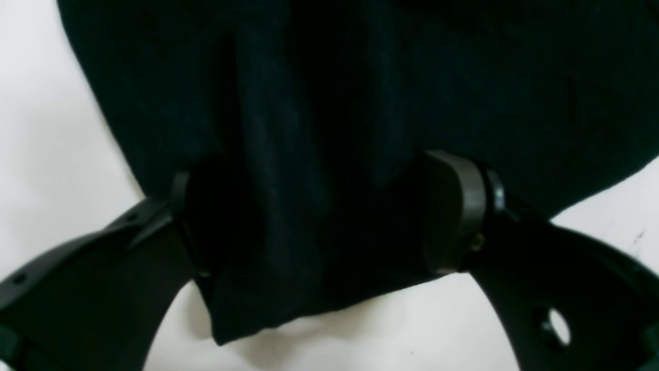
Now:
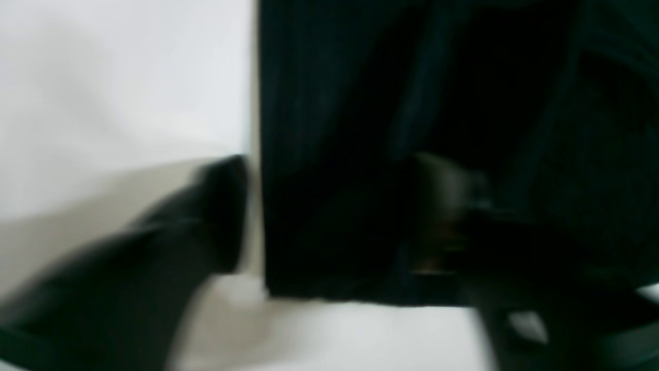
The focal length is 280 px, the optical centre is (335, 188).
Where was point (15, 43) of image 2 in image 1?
out of view
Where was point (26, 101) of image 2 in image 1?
out of view
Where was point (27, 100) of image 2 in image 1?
out of view
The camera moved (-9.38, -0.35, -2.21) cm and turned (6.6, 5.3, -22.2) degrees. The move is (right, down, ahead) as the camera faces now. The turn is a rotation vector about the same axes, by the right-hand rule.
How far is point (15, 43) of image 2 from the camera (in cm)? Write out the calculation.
Same point in image 1: out of view, so can't triangulate
Depth: about 11.9 cm
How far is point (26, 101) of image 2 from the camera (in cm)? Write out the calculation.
Same point in image 1: out of view, so can't triangulate
Depth: about 12.0 cm
